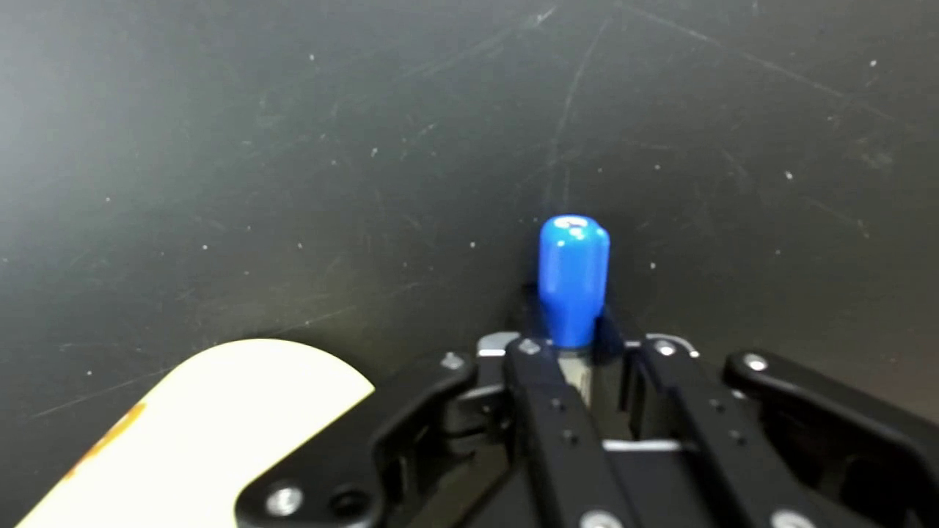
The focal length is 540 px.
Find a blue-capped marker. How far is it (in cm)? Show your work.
Pixel: (575, 239)
Edge pixels: (569, 346), (576, 215)
Apparent size = sqrt((576 - 569)^2 + (346 - 215)^2) = 131 px
True size: about 3.8 cm
Depth = focal length * true size / apparent size = 540 * 3.8 / 131 = 15.7 cm
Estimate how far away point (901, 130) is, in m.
0.156
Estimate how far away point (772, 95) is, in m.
0.152
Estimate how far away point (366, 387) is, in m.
0.160
